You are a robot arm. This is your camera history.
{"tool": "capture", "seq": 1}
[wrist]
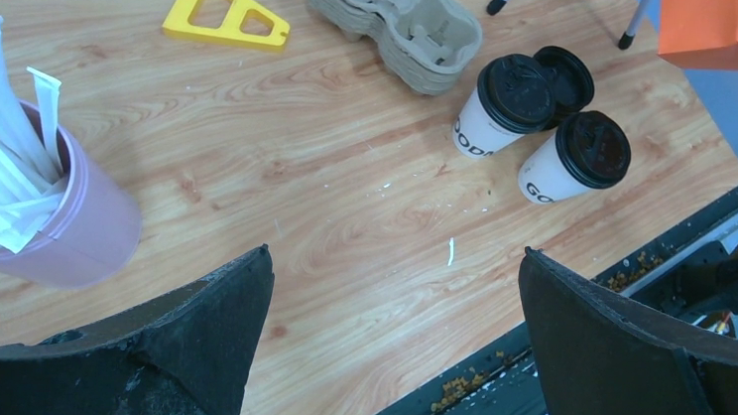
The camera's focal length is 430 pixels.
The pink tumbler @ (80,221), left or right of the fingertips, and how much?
21.5 cm left
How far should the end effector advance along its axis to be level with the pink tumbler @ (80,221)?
roughly 9.1 cm
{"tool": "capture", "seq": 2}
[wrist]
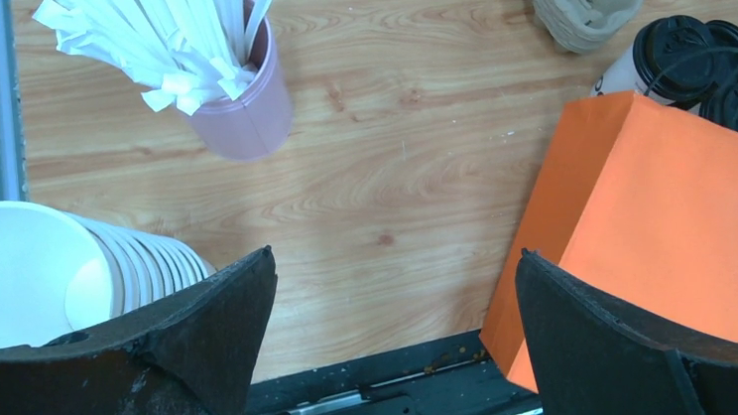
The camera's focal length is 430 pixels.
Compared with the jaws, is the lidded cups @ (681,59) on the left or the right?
right
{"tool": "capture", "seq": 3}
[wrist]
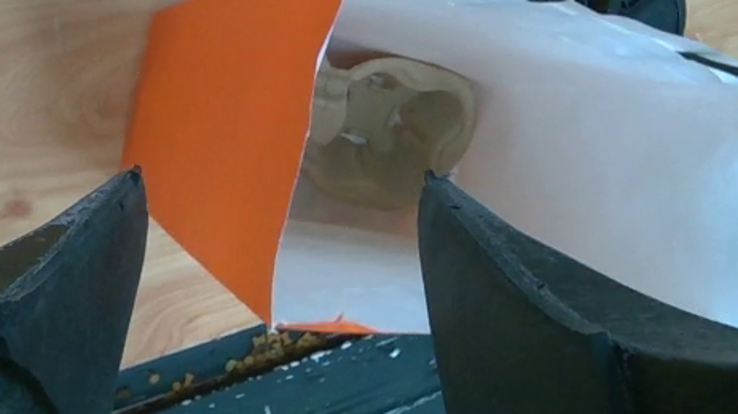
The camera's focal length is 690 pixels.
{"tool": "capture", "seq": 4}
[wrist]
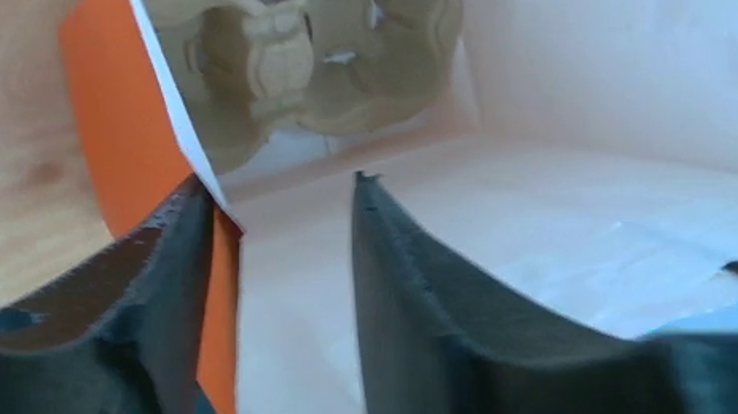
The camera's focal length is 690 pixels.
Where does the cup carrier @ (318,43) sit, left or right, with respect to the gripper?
right
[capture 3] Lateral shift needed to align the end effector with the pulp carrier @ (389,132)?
5.8 cm right
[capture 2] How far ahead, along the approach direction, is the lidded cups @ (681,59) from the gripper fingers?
roughly 30.2 cm
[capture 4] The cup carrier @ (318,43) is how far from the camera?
roughly 38.9 cm
